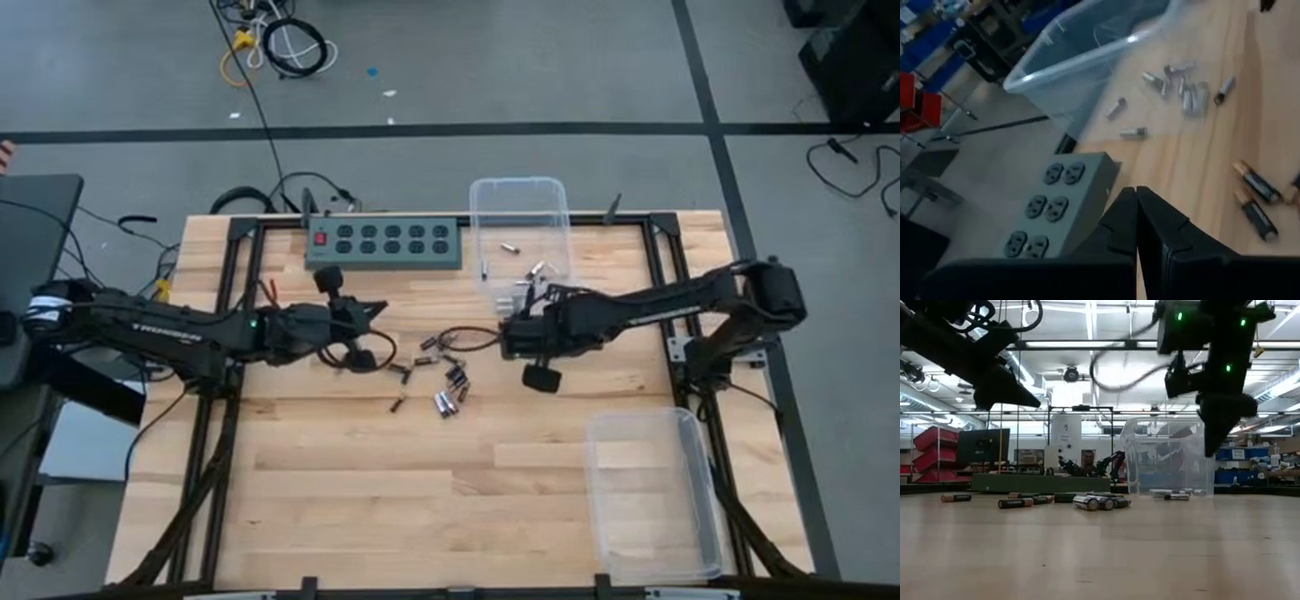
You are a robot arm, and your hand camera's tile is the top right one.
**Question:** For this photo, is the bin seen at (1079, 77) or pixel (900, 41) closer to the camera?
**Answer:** bin seen at (1079, 77)

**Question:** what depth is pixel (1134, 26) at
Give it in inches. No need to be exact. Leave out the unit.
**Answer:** 16

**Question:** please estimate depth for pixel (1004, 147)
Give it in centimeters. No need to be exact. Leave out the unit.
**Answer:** 267

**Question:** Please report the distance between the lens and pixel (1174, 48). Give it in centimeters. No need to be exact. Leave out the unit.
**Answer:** 28

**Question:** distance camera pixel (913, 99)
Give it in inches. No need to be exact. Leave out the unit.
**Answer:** 116

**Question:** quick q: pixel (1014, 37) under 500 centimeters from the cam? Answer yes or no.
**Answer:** yes

